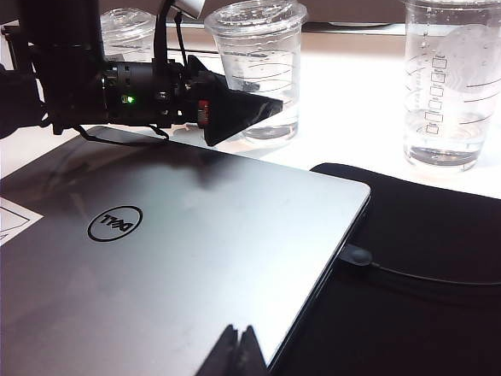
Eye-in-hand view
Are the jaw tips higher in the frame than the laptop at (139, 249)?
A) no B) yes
A)
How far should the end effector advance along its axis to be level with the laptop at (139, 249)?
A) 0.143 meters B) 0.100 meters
A)
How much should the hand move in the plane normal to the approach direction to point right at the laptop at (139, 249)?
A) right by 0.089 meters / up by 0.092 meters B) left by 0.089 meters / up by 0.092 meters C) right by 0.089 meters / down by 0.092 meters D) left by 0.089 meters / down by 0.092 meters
D)
